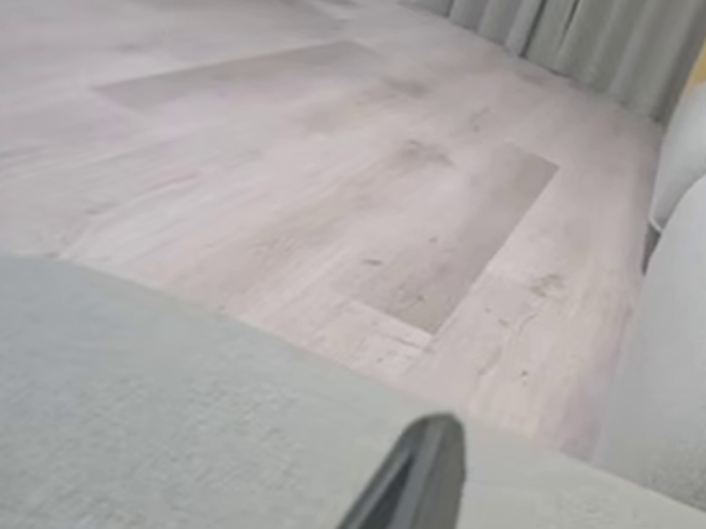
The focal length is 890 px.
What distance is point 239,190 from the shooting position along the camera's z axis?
1.54 m

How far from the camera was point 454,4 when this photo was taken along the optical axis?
366.0 centimetres

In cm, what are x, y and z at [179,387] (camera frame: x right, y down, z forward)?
(-6.7, 5.1, 39.2)

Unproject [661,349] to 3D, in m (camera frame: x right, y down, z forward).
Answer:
(0.284, 0.077, 0.798)

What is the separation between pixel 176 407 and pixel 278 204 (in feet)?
3.85

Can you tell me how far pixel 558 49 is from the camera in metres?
3.58

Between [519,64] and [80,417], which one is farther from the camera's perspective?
[519,64]

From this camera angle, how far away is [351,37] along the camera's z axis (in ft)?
9.16

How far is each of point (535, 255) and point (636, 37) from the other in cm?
211.4

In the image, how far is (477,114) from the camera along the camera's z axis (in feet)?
8.28

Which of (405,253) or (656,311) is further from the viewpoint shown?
(405,253)

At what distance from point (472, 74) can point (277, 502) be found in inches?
106.30

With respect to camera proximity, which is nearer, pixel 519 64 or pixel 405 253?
pixel 405 253

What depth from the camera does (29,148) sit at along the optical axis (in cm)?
145.0

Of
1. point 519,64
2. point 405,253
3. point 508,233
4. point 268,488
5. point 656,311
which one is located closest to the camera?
point 268,488

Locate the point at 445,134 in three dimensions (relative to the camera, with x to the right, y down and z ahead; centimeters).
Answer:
(22.3, -31.3, 221.0)

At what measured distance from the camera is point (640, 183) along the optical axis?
246.8 cm

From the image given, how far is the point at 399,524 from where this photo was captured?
0.09m

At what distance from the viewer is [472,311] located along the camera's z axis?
1393mm

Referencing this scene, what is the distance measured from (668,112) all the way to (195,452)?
346.4 cm

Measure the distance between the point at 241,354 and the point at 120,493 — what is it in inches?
4.83

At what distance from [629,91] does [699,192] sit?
2311mm

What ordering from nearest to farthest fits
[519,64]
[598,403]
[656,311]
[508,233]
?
[656,311] < [598,403] < [508,233] < [519,64]
